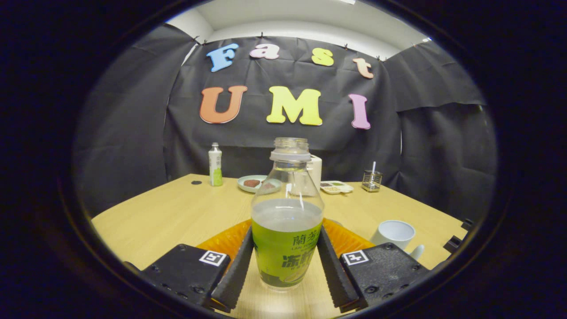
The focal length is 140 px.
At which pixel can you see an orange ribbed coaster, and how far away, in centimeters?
(221, 241), 8.9 centimeters

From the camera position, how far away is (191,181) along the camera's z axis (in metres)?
0.606

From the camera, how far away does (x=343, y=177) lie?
0.881m

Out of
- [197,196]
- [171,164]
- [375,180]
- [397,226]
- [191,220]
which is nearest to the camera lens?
[397,226]

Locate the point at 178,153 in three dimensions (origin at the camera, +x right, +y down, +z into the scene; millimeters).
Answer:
(-712, -66, 725)

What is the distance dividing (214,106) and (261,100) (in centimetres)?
30.7

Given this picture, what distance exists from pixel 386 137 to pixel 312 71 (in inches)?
31.48

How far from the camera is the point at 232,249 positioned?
3.19 inches

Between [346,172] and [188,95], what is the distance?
1.243 m

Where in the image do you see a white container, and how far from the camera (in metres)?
[316, 171], 0.544 metres

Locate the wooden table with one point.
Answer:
[177, 212]

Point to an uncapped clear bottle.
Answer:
[287,231]

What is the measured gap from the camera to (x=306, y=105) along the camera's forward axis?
83.1 cm

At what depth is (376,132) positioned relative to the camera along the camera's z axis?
88.5 centimetres

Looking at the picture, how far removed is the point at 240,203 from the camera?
426mm

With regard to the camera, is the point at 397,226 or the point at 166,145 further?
the point at 166,145

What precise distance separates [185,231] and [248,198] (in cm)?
28.1

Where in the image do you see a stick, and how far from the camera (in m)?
[372,180], 0.605 m

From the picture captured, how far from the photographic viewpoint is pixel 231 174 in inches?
31.40

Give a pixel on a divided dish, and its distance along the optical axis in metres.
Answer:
[337,187], 0.633 metres

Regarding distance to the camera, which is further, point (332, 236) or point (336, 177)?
point (336, 177)

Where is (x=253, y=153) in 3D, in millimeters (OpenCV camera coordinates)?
(-195, -55, 804)

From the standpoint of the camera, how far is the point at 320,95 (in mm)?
837
